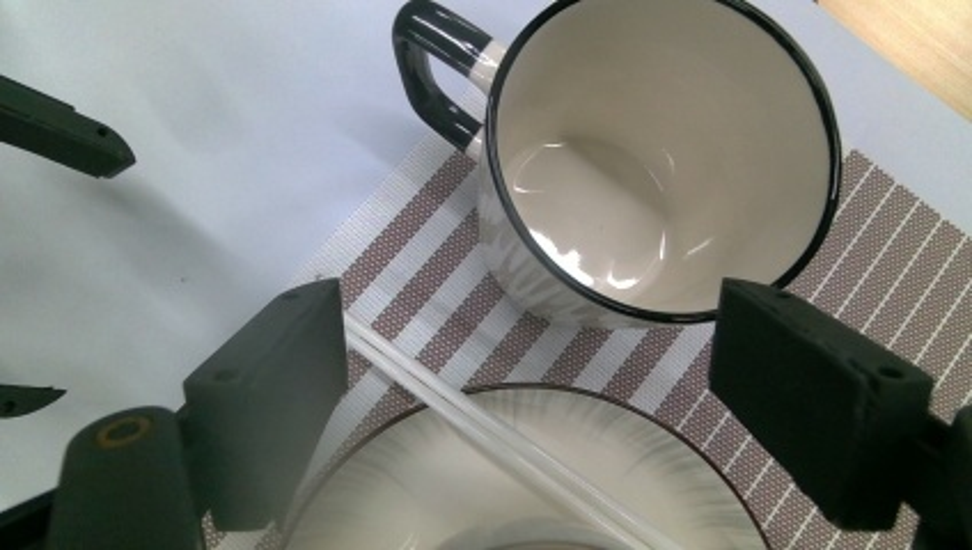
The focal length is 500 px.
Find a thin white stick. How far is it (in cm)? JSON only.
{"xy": [512, 450], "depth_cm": 16.7}
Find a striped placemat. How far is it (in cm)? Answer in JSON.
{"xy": [886, 278], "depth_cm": 22.0}
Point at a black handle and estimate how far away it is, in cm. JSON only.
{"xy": [429, 30], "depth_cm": 14.0}
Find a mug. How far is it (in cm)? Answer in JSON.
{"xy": [652, 145], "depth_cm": 20.6}
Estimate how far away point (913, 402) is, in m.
0.06
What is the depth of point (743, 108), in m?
0.15
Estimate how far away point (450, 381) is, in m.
0.21
